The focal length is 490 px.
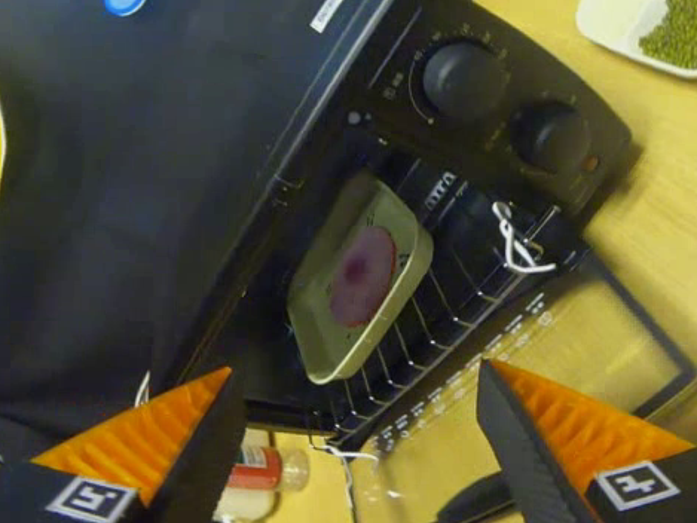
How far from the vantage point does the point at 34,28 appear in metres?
0.350

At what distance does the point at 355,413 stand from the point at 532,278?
0.151 metres

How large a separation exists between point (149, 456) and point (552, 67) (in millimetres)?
225

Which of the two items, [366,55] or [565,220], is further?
[565,220]

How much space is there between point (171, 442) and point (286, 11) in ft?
1.390

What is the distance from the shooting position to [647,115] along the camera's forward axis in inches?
9.11

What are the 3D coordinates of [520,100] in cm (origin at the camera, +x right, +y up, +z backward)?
(7.9, 8.0, -19.4)

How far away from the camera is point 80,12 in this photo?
0.350 m

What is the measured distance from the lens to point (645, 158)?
0.230 m

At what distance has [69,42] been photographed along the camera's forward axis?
1.206 ft

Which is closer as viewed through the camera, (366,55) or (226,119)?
(366,55)

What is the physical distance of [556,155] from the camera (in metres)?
0.206

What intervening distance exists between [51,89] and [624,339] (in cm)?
54.1

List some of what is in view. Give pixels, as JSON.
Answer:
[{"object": "electric oven", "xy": [433, 211]}]

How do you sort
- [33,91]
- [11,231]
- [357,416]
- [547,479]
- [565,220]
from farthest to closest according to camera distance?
[11,231]
[33,91]
[357,416]
[565,220]
[547,479]

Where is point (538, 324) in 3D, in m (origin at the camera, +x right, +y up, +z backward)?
(0.105, -0.043, -0.250)

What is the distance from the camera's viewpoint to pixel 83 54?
0.379m

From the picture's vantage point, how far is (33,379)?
656 millimetres
